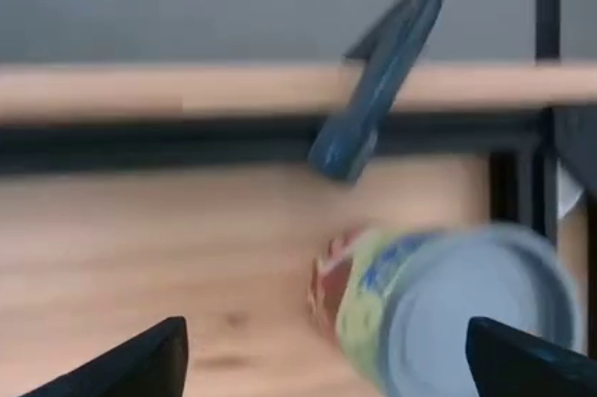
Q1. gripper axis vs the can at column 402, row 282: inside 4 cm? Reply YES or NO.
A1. YES.

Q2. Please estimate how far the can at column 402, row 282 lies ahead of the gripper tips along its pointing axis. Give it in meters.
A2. 0.035 m.

